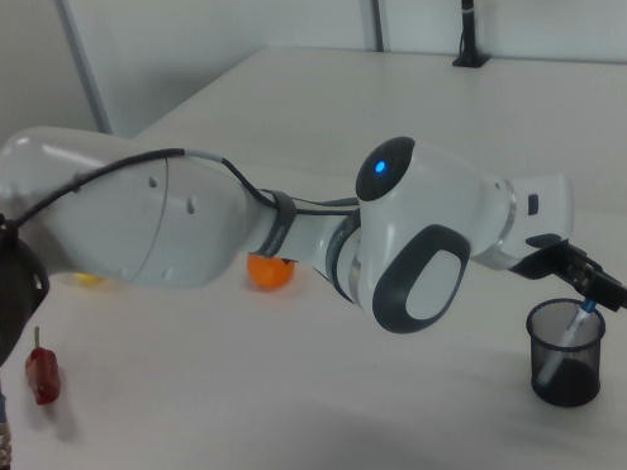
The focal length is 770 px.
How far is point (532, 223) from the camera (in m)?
0.729
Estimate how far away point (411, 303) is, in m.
0.699
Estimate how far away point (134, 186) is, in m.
0.562
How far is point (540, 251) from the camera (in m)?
0.777
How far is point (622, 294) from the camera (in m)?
0.802
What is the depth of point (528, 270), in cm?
79.2
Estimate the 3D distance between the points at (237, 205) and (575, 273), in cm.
37.9
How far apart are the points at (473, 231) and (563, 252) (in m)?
0.125
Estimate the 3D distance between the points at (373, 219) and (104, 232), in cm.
24.1
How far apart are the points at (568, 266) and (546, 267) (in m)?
0.027
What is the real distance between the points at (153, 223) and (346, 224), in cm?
24.6
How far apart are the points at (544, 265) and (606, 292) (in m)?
0.070
